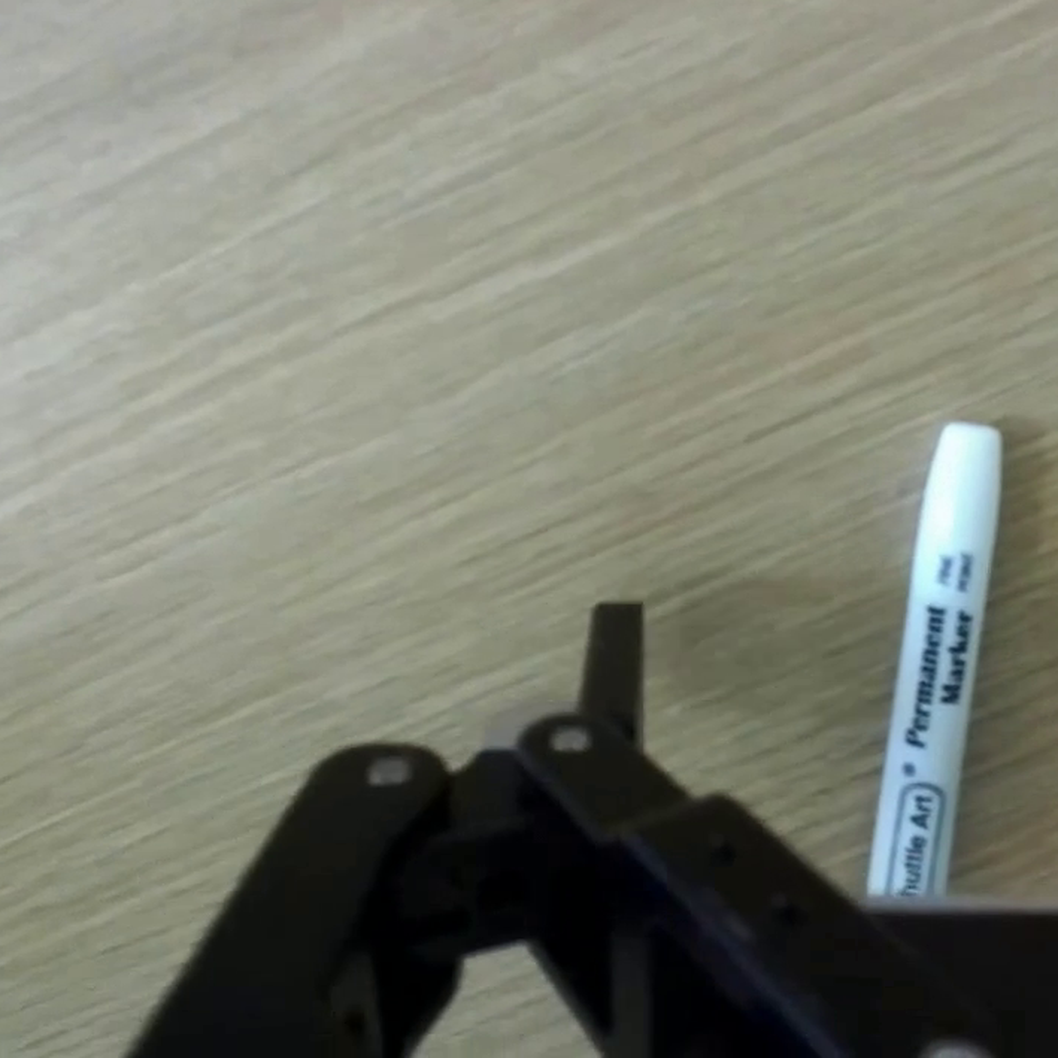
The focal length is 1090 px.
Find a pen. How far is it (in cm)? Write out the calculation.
Position in the image: (939, 664)
Edges: (900, 657), (977, 668)
Span in pixels = sqrt((977 - 900)**2 + (668 - 657)**2) = 78 px
Actual span ~ 1.2 cm
Depth = focal length * actual span / span in pixels = 1090 * 1.2 / 78 = 16.8 cm
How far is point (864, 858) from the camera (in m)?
0.186
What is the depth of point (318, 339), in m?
0.166
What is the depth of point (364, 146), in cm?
15.9
